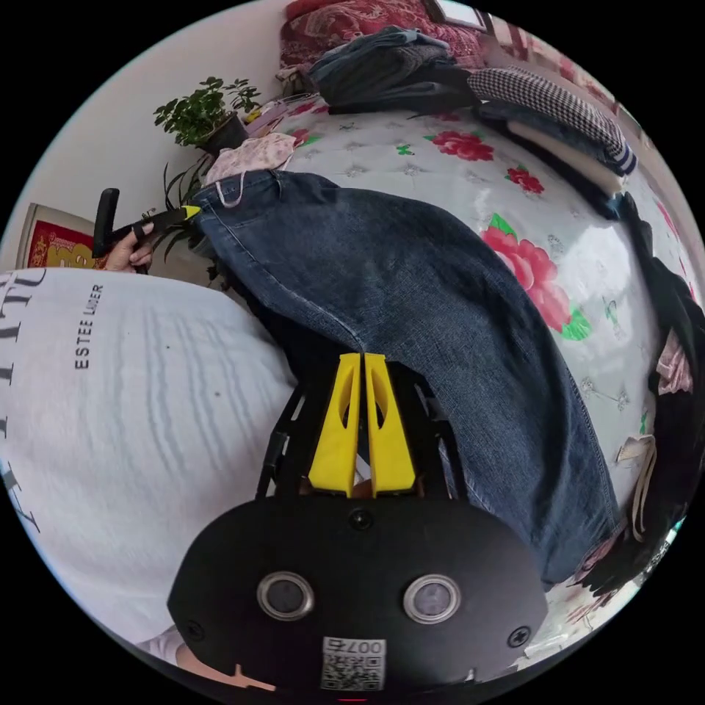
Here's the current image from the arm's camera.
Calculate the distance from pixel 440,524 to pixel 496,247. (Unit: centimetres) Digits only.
40.2
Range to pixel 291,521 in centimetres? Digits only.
4.3
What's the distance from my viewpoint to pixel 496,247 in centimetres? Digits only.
27.7
